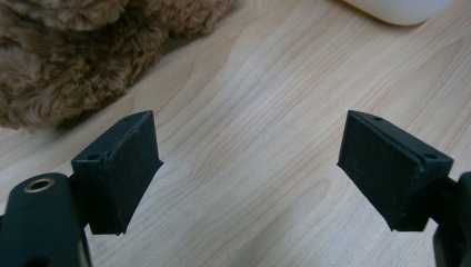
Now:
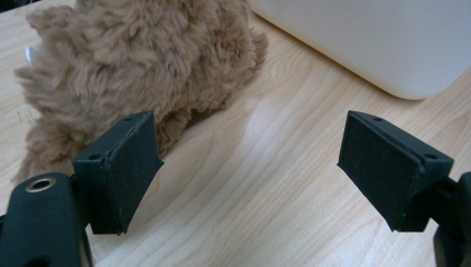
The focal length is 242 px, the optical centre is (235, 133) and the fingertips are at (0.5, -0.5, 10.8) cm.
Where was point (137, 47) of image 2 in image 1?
out of view
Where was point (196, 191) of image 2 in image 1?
[174, 112]
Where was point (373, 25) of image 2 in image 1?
out of view
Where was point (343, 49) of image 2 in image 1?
out of view
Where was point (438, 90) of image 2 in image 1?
[438, 12]
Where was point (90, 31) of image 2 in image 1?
out of view
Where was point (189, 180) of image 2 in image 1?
[167, 101]
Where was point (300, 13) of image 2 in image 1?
out of view
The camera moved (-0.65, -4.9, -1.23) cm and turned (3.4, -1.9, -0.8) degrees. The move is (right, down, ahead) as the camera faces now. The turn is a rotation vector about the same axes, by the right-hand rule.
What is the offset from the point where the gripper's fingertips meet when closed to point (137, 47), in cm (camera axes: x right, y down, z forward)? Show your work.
Same point in image 1: out of view, so can't triangulate
Depth by eye ~ 13.4 cm
Right of the camera = (x - centre x) * depth / focal length = (137 - 235) * 13.4 / 242 = -5.4 cm
Down from the camera = (y - centre y) * depth / focal length = (47 - 133) * 13.4 / 242 = -4.8 cm
Offset = (right, down, depth) - fingertips = (-5.4, -4.8, 13.4) - (0.5, -0.5, 10.8) = (-5.9, -4.3, 2.6) cm
Would closing now pinch that exact spot? no
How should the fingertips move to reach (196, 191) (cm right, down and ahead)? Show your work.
Same point in image 1: (174, 112)
Lens distortion: small
With the camera's turn undone = (174, 112) rotated by (-3.4, 1.9, 0.8) degrees = (183, 126)
Shift in y = 126 - 191 = -65 px
Pixels from centre = 126 - 133 = -7 px
Depth = (focal length * move down - pixels from centre * move ahead) / shift = (242 * (-4.9) - (-7) * (-1.23)) / (-65) = (-1185.8 - 8.61) / (-65) = -1194.41 / (-65) = 18.4 cm
Right of the camera = (x - centre x) * depth / focal length = (196 - 235) * 18.4 / 242 = -3.0 cm
Down from the camera = (y - centre y) * depth / focal length = (191 - 133) * 18.4 / 242 = 4.4 cm
Offset = (right, down, depth) - fingertips = (-3.0, 4.4, 18.4) - (0.5, -0.5, 10.8) = (-3.5, 4.9, 7.6) cm
Would closing now pinch that exact spot? no
